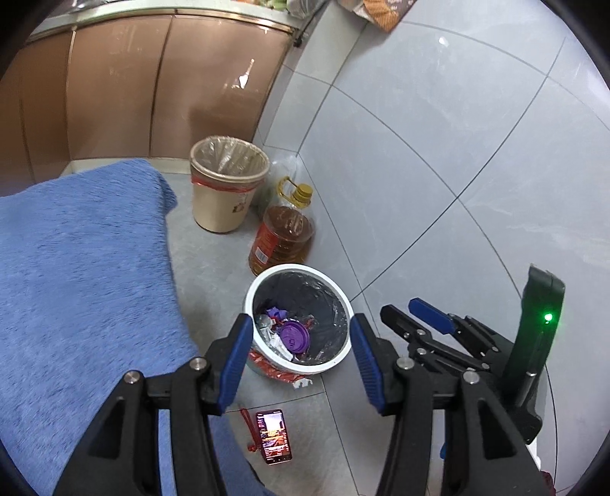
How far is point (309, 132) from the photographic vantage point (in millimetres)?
766

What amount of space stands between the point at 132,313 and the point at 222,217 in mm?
645

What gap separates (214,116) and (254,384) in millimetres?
970

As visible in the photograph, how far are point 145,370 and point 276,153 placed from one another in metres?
0.83

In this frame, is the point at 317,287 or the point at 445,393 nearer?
the point at 445,393

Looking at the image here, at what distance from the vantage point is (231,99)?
735 millimetres

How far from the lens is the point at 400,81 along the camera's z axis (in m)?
0.39

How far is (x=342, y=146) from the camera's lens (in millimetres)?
594

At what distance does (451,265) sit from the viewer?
0.33 meters

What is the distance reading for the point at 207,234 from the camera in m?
0.82

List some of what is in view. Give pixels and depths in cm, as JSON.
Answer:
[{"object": "lit phone", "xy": [273, 437], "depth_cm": 48.7}, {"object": "beige bin", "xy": [225, 191], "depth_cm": 66.7}, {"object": "purple cup lid", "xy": [294, 337], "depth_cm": 58.1}, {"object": "large oil bottle", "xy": [284, 237], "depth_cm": 65.2}, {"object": "white trash bin", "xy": [252, 301], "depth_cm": 44.1}]

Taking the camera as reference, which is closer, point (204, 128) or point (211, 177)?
point (211, 177)

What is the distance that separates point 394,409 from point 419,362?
7.9 cm

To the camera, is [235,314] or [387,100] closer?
[387,100]

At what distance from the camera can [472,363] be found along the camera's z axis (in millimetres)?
122

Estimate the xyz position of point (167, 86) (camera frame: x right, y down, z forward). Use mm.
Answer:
(-505, -641, 589)

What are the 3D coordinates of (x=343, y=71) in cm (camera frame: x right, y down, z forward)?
(13.2, -59.8, 56.9)

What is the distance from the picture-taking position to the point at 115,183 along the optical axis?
22.9cm
